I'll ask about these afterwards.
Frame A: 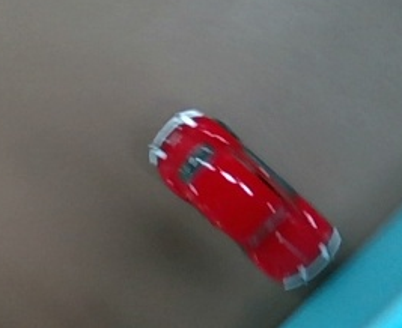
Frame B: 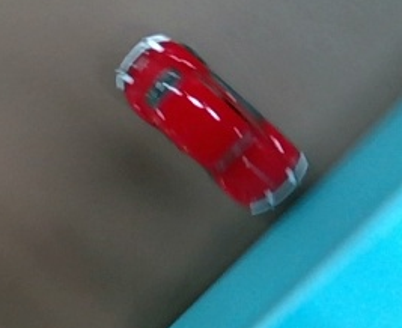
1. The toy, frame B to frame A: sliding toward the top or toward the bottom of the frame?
Toward the bottom.
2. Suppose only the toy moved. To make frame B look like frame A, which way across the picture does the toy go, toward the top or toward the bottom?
Toward the bottom.
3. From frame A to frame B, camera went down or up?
Down.
